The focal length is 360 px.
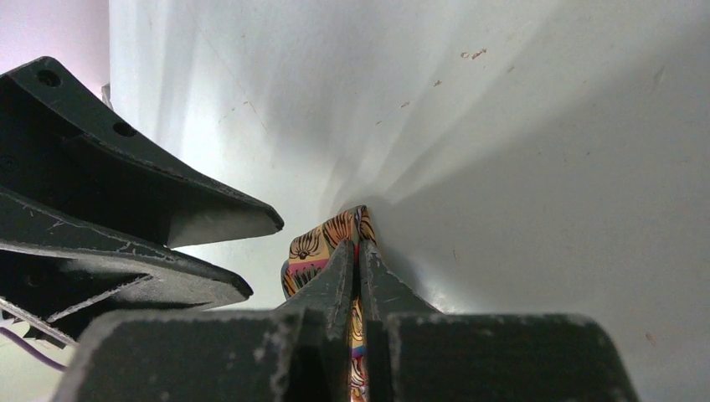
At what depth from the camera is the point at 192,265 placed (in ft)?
0.429

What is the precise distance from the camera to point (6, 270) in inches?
5.10

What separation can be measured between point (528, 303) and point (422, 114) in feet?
0.231

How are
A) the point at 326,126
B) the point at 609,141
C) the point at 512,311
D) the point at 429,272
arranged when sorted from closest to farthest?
the point at 609,141
the point at 512,311
the point at 429,272
the point at 326,126

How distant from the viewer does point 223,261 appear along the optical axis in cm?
30.0

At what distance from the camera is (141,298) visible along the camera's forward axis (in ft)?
0.485

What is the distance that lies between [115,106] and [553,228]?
0.620 metres

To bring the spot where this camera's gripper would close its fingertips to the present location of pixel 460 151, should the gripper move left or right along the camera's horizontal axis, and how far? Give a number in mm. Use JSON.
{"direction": "right", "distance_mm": 34}

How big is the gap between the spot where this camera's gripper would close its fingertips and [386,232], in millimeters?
13

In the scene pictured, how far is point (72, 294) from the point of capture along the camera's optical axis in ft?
0.474

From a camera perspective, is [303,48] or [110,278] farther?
[303,48]

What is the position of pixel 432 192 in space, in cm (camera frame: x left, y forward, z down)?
(-2.6, 12.9, -0.3)

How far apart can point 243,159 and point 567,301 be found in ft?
0.660

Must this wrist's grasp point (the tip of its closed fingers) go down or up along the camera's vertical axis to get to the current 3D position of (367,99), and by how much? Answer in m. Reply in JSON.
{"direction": "up", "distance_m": 0.059}

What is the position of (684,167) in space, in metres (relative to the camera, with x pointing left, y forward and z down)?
(-0.071, 0.078, -0.007)

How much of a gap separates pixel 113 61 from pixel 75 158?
0.429 meters

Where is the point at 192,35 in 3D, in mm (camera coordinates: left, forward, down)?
(125, 268, -125)

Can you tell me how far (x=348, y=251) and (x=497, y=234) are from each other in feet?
0.162

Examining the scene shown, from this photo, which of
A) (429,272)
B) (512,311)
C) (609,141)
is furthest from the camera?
(429,272)

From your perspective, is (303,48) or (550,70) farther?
(303,48)

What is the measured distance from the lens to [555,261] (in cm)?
10.1

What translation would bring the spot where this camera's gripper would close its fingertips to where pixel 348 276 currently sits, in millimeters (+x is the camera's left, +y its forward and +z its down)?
(2, -48, 3)

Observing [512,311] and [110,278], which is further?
[110,278]

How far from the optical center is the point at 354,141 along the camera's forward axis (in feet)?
0.507

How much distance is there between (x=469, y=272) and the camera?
0.123 metres

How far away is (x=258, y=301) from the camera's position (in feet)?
0.852

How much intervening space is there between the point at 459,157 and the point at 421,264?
0.146 feet
